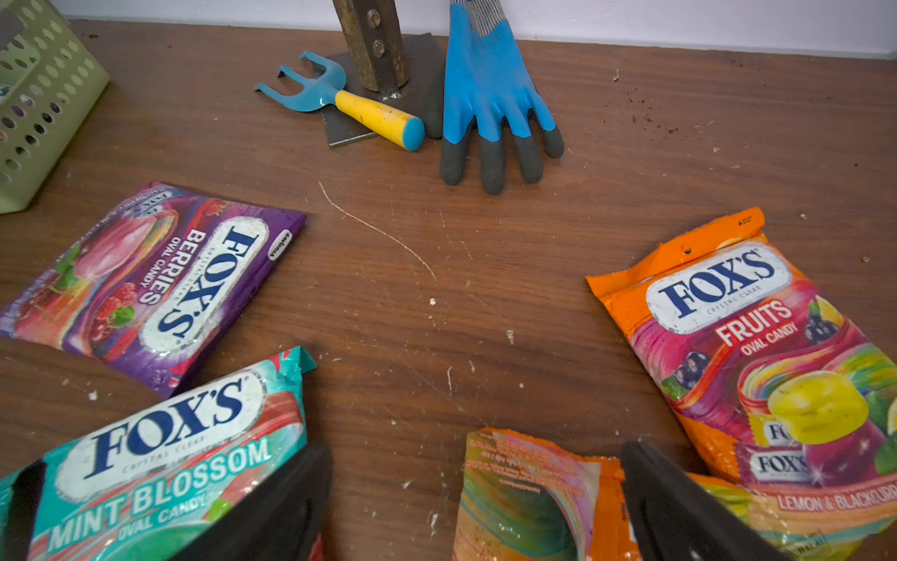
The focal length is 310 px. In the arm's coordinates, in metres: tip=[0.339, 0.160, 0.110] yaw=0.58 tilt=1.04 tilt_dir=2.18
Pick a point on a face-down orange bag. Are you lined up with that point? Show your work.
Face-down orange bag: pixel (524, 500)
Where the gripper would land, going straight down: (471, 478)
Error right in the picture ≈ 0.026 m
Error up in the picture ≈ -0.008 m
Picture right, in the arm's axes = (cos(yaw), sin(yaw)) = (cos(0.58), sin(0.58)) = (0.836, 0.548)
Picture up, in the arm's axes = (-sin(yaw), cos(yaw)) = (-0.548, 0.836)
Move = error right * picture right + error up * picture up = 0.026 * (0.836, 0.548) + (-0.008) * (-0.548, 0.836) = (0.026, 0.008) m
New position = tip + move = (0.339, 0.160) + (0.026, 0.008) = (0.365, 0.168) m
Length of the move = sqrt(0.026^2 + 0.008^2) = 0.027 m
Lined up (within 0.02 m)? 0.027 >= 0.02, so no
